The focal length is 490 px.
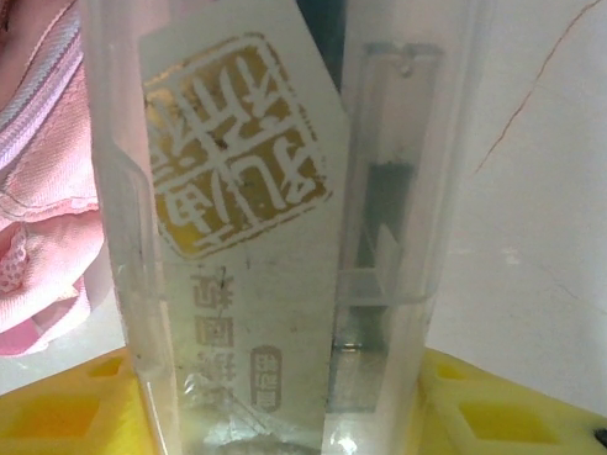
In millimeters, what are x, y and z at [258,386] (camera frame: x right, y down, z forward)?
(-7, 26, 80)

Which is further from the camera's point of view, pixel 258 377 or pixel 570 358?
pixel 570 358

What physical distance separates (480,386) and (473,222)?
125 mm

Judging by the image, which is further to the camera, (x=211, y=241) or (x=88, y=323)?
(x=88, y=323)

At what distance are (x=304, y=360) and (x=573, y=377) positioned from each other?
0.611 ft

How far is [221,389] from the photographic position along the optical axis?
0.080 m

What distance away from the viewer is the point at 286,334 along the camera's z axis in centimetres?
7.6

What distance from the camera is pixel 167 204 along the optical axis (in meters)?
0.066

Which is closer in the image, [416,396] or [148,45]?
[148,45]

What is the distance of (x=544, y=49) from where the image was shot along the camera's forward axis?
0.543 feet

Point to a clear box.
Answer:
(252, 152)

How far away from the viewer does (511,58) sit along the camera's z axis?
0.549ft

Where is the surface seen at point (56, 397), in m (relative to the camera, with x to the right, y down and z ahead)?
(-0.037, 0.026, 0.072)

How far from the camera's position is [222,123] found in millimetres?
62

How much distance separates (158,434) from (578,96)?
16.9 cm

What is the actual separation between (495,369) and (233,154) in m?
0.197

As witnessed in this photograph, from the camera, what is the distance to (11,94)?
0.127m

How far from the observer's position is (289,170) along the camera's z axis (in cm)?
6.5
